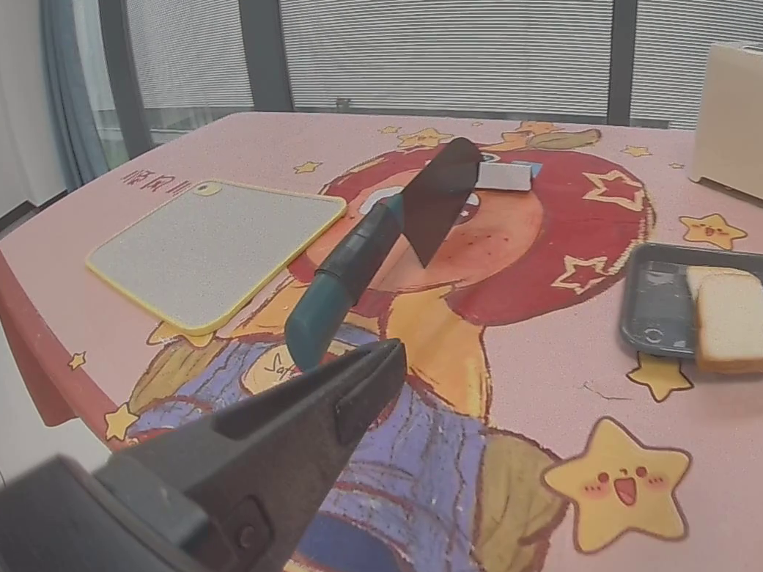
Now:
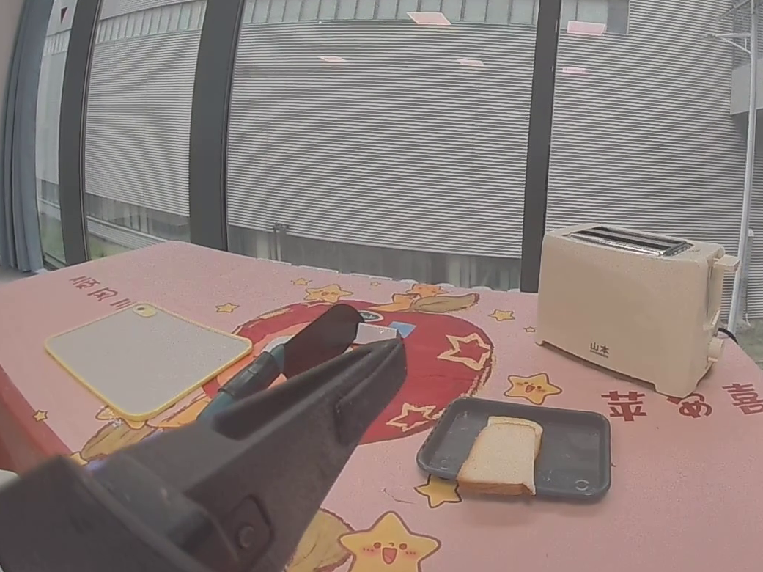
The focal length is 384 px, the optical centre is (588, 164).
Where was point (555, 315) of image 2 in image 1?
[723, 144]
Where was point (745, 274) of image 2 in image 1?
out of view
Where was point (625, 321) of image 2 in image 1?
out of view
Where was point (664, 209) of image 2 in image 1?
hidden
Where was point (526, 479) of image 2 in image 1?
out of view
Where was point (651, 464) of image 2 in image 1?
out of view
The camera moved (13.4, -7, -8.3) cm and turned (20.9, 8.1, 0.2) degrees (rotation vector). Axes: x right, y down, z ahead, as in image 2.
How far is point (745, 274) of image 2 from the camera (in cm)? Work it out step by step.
Same point in image 1: out of view, so can't triangulate
Depth ≈ 153.4 cm
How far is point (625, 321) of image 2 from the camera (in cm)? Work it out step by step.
Same point in image 1: out of view, so can't triangulate
Depth ≈ 43.1 cm
